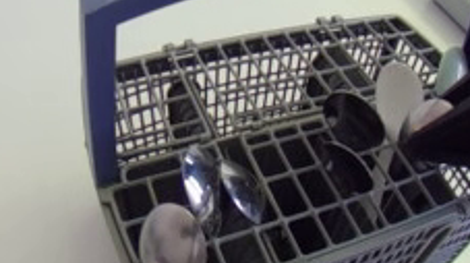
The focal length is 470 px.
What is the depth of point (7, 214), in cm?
33.2
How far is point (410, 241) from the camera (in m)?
0.219
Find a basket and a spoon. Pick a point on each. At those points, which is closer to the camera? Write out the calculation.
Basket: at (421, 216), depth ≈ 19.8 cm
Spoon: at (172, 239), depth ≈ 17.1 cm
Comparison: 17.1 < 19.8
Answer: spoon
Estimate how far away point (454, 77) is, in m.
0.234
